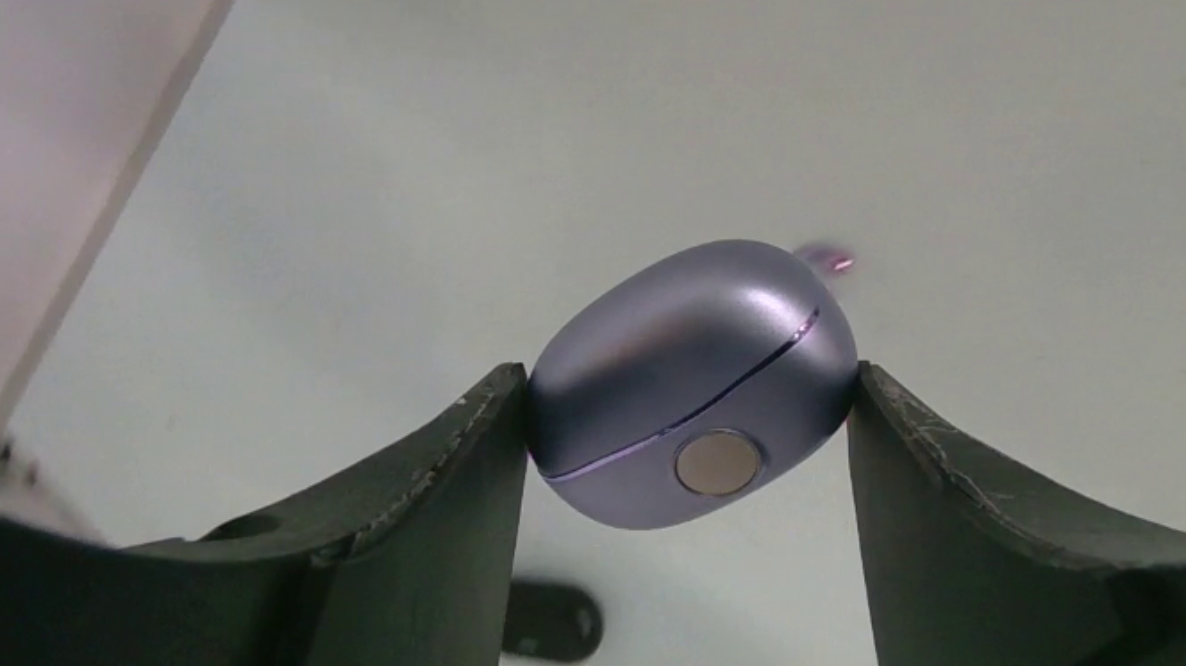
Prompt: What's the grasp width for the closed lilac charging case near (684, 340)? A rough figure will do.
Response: 6 cm

